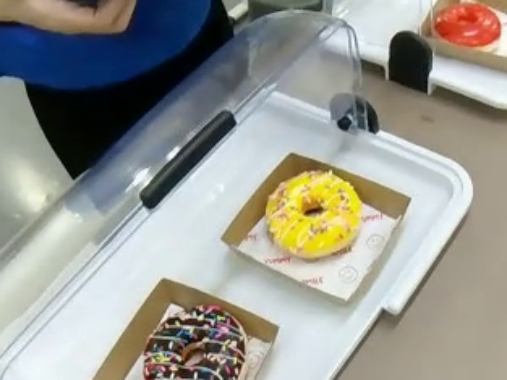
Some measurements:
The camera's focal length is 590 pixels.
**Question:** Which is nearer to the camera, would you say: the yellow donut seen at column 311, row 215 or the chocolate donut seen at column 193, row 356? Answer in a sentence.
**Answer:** In the depth comparison of the yellow donut seen at column 311, row 215 and the chocolate donut seen at column 193, row 356, the closer one is the chocolate donut.

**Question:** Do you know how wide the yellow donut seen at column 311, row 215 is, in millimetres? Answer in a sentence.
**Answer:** The real-world width of the yellow donut seen at column 311, row 215 is close to 90 mm.

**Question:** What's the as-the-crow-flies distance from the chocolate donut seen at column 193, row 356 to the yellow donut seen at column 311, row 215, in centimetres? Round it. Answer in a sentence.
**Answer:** The chocolate donut seen at column 193, row 356 and the yellow donut seen at column 311, row 215 are 19 cm apart.

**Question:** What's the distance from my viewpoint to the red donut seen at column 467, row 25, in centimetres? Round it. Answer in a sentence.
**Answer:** The z-distance from the camera to the red donut seen at column 467, row 25 is 68 cm.

